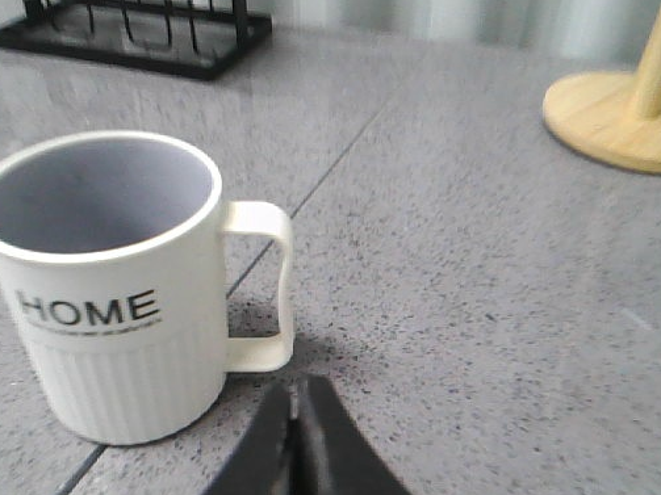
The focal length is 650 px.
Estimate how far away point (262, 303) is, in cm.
31.5
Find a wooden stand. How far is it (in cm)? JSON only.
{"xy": [640, 121], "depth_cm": 44.0}
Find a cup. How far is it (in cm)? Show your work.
Position in the image: (100, 226)
Edges: (88, 133), (211, 405)
Size in the image = √((211 - 88)² + (405 - 133)²) = 299 px
Real size ≈ 11.5 cm
Depth = focal length × real size / size in the image = 650 × 11.5 / 299 = 25.0 cm
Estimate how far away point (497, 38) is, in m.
0.598
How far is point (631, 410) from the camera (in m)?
0.265
